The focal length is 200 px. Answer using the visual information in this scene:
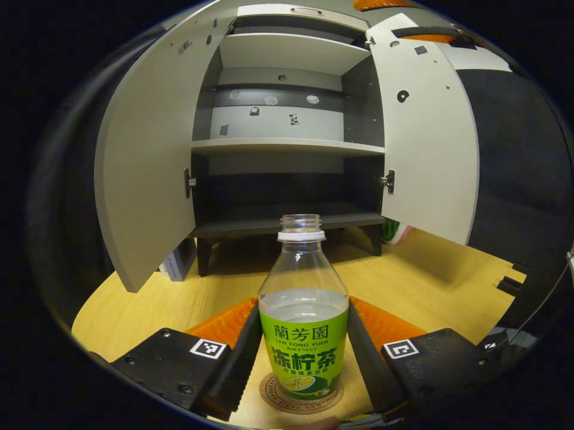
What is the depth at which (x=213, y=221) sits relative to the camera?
1.417 ft

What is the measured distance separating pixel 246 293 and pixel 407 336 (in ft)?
1.146

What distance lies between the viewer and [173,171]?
0.832ft

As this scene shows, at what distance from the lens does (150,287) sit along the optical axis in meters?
0.342

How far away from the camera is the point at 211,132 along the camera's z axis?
56.5 cm

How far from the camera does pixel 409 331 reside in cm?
7.1

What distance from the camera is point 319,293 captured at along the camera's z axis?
107mm

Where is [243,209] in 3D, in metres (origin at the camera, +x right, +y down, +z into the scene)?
(-0.128, -0.017, 0.543)

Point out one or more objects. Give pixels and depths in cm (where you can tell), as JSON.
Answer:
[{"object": "coaster", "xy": [299, 405]}, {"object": "cabinet", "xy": [288, 143], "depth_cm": 36.8}, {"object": "bottle", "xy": [303, 322], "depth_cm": 9.5}]

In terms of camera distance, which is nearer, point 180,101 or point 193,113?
point 180,101

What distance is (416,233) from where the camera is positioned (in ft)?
1.966

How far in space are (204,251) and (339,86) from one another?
0.803 metres

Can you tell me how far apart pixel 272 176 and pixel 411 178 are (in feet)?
1.361

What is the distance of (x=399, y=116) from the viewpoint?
33.0 centimetres

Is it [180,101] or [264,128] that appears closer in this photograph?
[180,101]

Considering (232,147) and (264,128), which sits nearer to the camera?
(232,147)

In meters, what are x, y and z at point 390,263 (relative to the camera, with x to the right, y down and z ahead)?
(0.269, 0.146, 0.432)

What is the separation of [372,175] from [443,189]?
23.2 centimetres
